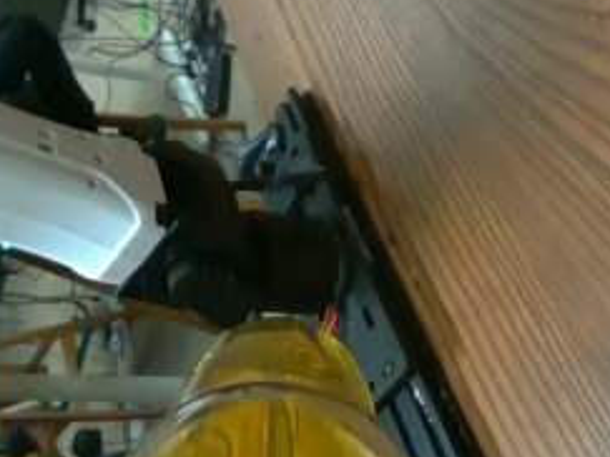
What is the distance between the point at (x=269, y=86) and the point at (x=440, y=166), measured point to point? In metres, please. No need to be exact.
0.25 m
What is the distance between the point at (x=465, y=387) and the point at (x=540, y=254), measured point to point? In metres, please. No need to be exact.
0.09 m
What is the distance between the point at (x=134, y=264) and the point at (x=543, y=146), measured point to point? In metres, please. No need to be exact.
0.22 m
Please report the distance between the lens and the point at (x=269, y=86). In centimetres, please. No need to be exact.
70 cm
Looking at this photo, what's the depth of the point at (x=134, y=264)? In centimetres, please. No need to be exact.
43 cm
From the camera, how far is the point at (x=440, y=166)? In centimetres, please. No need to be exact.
49 cm
